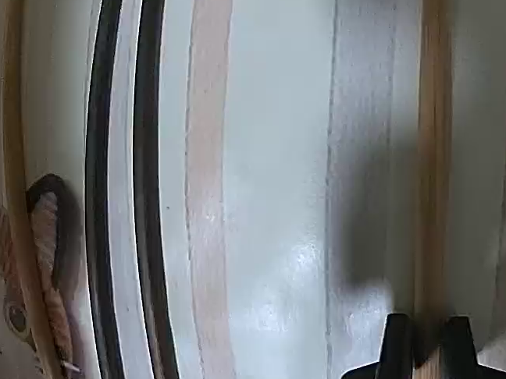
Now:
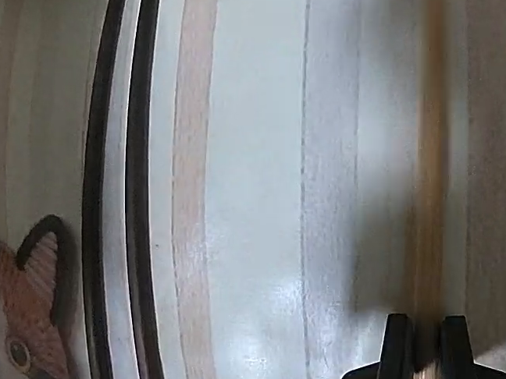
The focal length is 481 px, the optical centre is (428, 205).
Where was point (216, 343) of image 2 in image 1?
[231, 310]
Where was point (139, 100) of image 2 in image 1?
[148, 51]
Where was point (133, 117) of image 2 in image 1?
[141, 69]
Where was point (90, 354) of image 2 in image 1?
[95, 321]
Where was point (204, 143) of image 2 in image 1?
[221, 98]
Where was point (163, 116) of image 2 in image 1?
[175, 68]
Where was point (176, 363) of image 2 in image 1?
[187, 329]
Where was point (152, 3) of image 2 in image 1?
out of view
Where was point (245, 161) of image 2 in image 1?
[267, 118]
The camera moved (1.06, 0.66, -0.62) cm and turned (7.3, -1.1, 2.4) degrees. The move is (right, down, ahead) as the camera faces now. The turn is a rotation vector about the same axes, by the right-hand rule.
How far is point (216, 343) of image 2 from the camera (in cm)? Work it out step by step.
Same point in image 1: (231, 310)
Lens distortion: too large to triangulate
Depth by eye ≈ 12.2 cm
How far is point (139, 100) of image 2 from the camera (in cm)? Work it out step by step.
Same point in image 1: (148, 51)
Lens distortion: too large to triangulate
Depth by eye ≈ 11.8 cm
